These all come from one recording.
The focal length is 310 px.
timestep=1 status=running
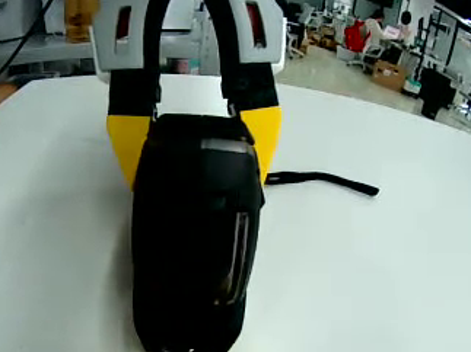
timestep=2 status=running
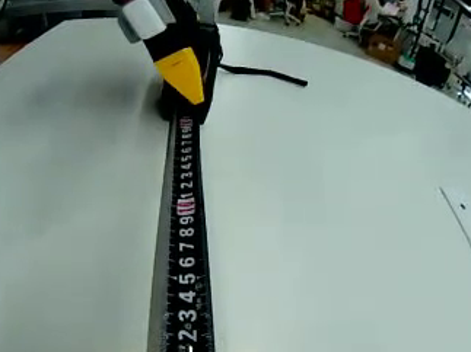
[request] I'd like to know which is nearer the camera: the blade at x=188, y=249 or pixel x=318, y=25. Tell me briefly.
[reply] The blade at x=188, y=249 sits closer.
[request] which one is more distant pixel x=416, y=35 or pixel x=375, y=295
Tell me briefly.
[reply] It would be pixel x=416, y=35.
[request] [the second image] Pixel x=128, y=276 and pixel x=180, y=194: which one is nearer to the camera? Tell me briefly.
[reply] Pixel x=128, y=276, it seems.
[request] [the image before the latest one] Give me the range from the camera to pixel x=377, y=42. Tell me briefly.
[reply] I'd estimate 425.6 centimetres.
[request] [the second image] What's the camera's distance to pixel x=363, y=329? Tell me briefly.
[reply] About 15.6 centimetres from the camera.
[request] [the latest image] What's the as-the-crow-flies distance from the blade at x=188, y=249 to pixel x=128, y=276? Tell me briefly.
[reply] About 3.6 centimetres, straight-line.
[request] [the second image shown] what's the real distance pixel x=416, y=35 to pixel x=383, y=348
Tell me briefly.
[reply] roughly 539.6 centimetres
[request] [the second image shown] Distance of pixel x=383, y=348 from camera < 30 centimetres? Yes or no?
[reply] yes
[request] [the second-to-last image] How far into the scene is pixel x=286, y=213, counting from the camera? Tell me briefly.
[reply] Close to 21.2 centimetres.
